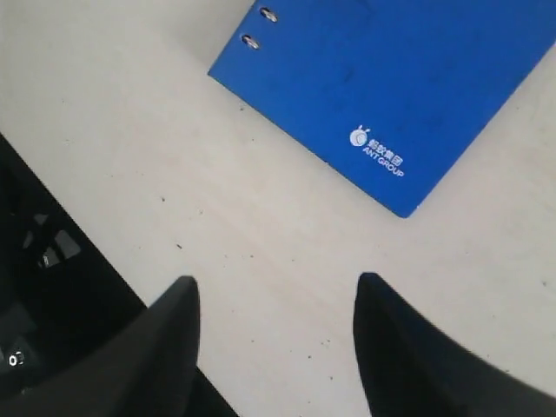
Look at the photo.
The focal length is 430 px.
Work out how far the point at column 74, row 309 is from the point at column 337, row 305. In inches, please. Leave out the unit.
9
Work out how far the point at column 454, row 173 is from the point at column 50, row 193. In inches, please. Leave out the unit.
12
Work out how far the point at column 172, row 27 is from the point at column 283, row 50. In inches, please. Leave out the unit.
4
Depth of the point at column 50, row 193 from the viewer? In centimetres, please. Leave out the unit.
36
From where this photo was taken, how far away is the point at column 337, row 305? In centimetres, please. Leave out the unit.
26
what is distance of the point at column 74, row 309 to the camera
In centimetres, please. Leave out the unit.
36
